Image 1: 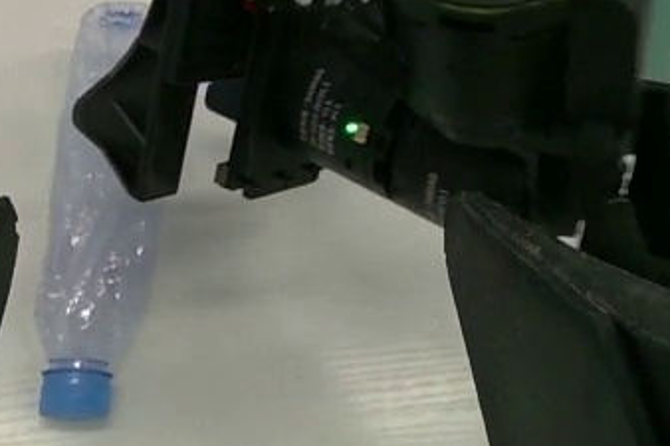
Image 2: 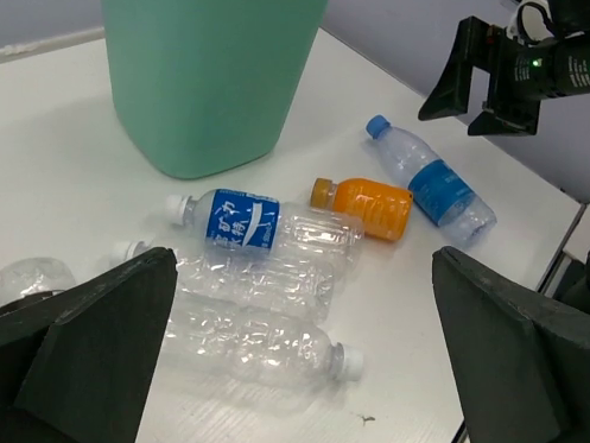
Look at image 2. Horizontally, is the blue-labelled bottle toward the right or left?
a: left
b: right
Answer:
b
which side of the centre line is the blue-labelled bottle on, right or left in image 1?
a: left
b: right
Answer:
a
